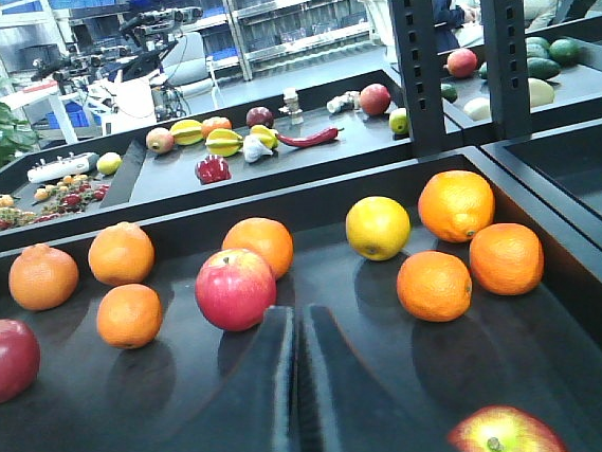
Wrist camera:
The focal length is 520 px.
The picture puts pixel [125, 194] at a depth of 1251 mm.
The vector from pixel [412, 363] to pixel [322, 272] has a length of 231 mm.
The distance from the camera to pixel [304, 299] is 667 mm.
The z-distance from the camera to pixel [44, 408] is 587 mm.
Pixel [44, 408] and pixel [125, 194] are 732 mm apart.
